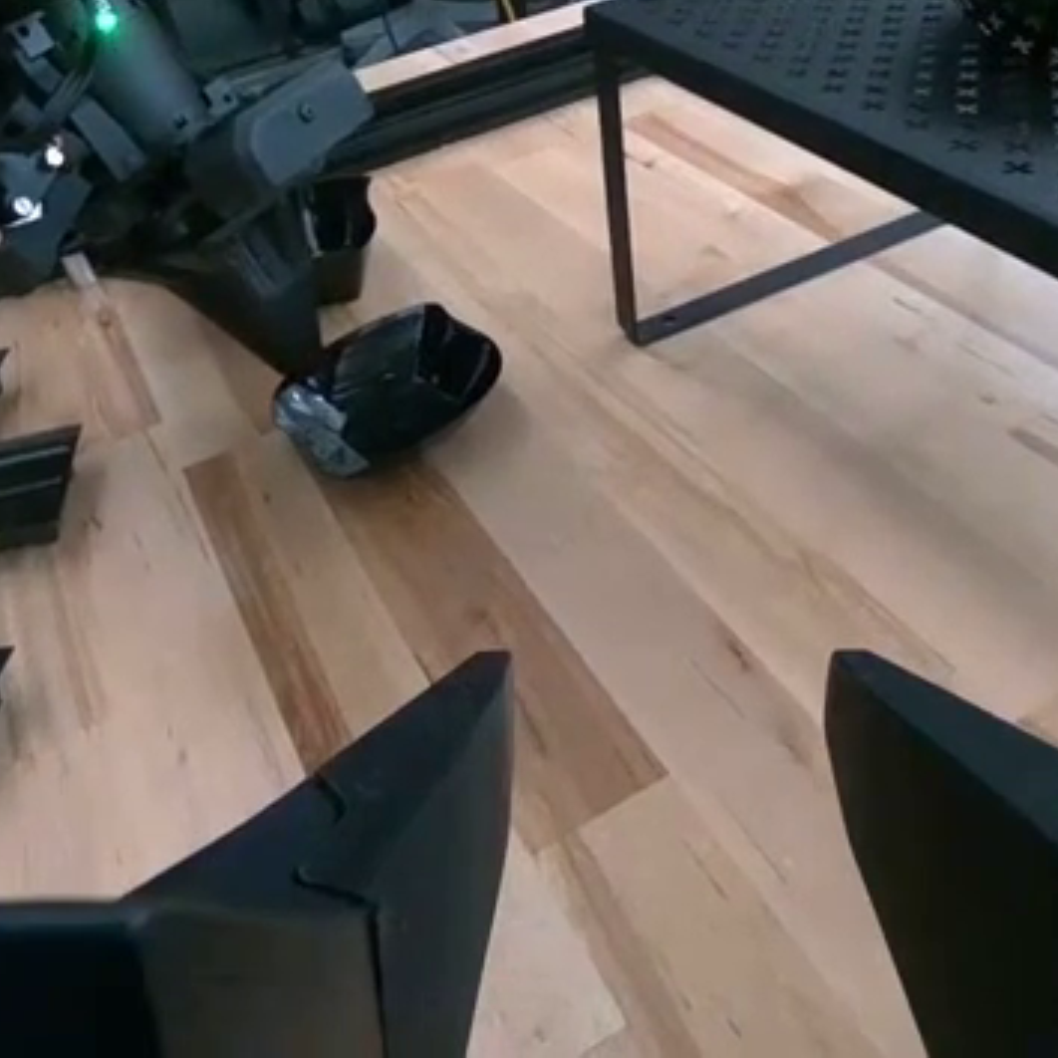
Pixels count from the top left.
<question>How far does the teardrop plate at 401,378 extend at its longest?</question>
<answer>Approx. 8 cm.</answer>
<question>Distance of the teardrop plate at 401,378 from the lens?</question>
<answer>Approx. 37 cm.</answer>
